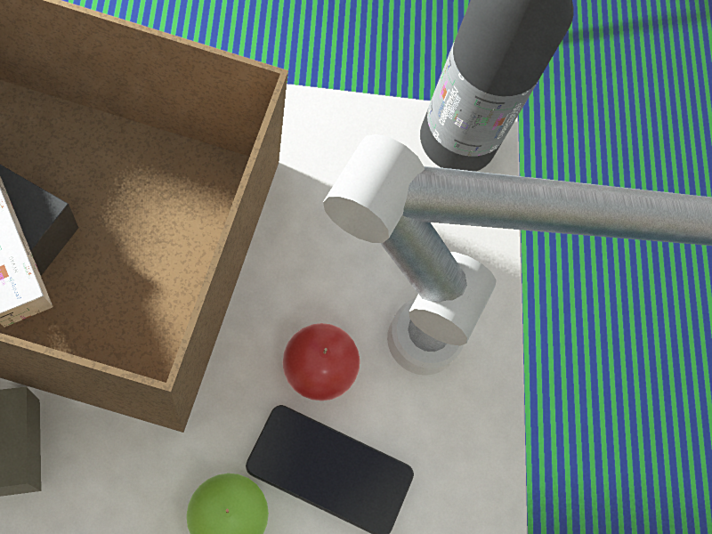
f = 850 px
In the actual world, pixel (x=696, y=251) is how far from the phone near (x=330, y=470), in cm? Return JSON.

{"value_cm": 134.7}

Tell me the distance from the camera to the phone near (x=330, y=470). (in cm) Return JSON.

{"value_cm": 78.5}

Work out how far pixel (x=101, y=275) is from the camera's viewpoint. (in cm) Return JSON.

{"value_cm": 82.9}

From where this photo was taken, how far away is pixel (x=696, y=251), in cm? Return JSON.

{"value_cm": 186.6}

